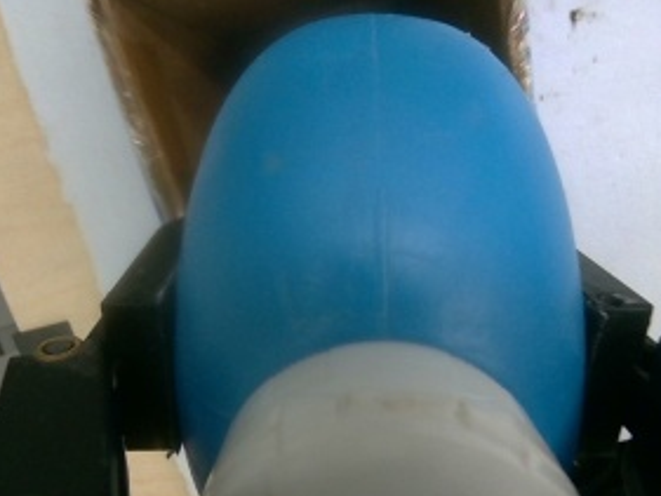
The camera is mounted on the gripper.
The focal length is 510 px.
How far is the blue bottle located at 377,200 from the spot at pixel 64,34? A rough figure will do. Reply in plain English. The vector from the blue bottle located at 377,200 to the spot at pixel 64,34 has a length of 28 cm.
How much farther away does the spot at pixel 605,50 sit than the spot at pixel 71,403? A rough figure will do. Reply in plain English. The camera's distance to the spot at pixel 605,50 is greater than its distance to the spot at pixel 71,403 by 21 cm.
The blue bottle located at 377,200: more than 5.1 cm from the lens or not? Yes.
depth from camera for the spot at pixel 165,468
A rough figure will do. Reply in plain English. By my estimate, the spot at pixel 165,468 is 37 cm from the camera.
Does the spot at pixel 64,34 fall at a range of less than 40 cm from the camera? Yes.
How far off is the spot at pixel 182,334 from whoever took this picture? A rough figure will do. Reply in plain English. Looking through the camera, the spot at pixel 182,334 is about 8 cm away.
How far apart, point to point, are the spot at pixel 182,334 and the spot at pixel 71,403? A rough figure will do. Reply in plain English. The spot at pixel 182,334 and the spot at pixel 71,403 sit about 2 cm from each other.
